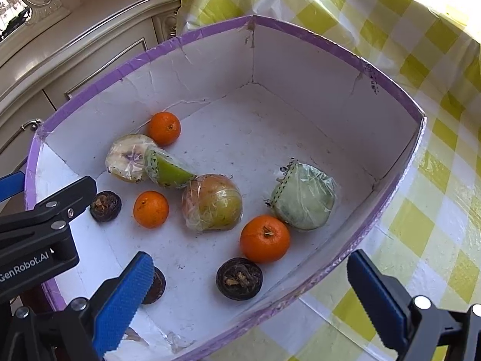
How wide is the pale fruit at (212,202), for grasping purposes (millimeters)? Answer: Something like 60 millimeters.
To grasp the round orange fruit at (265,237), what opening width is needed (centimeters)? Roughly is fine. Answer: About 4 centimeters, judging by the image.
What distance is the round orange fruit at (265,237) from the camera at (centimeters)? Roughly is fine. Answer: It's about 20 centimeters away.
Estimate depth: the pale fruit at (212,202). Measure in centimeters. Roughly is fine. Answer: Roughly 22 centimeters.
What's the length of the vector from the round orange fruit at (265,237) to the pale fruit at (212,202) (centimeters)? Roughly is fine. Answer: My estimate is 6 centimeters.
